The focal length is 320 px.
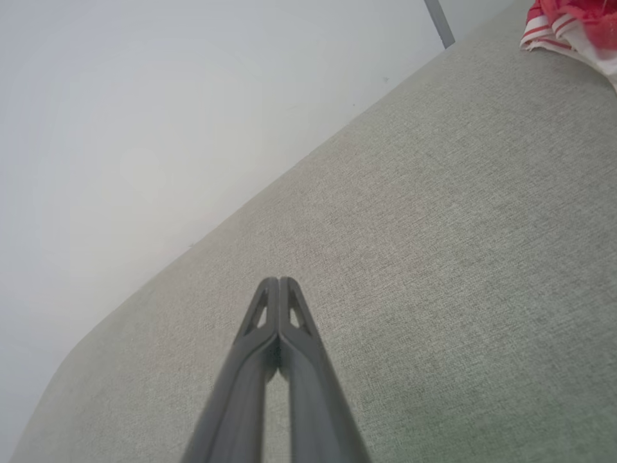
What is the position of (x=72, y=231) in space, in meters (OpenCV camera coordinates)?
(-0.493, 0.001, 0.614)

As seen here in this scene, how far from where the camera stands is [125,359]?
0.366 meters

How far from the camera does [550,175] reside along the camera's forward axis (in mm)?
184

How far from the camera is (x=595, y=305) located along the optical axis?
13.8cm

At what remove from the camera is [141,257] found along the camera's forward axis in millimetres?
674

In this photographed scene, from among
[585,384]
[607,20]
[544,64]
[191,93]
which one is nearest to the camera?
[585,384]

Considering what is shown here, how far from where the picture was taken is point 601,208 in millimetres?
158

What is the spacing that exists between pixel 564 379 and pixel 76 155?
2.294 feet

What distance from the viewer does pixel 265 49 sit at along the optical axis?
0.513 meters

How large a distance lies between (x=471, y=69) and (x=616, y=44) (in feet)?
0.419

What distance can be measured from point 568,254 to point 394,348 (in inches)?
3.67

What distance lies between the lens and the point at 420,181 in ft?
0.796

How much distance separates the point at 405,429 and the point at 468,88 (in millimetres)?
269

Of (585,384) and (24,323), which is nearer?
(585,384)

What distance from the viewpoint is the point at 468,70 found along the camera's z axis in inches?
12.03

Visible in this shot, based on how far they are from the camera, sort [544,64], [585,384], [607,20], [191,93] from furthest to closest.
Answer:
[191,93], [544,64], [607,20], [585,384]

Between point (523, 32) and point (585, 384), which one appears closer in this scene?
point (585, 384)

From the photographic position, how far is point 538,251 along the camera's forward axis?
0.164 meters

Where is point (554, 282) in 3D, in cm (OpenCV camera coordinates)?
(11.1, 2.3, 15.2)

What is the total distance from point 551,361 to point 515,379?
16 mm

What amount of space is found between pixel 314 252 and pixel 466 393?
144 mm

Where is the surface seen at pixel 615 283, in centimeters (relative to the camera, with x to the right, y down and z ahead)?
(12.6, 2.1, 13.8)

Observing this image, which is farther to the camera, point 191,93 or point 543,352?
point 191,93
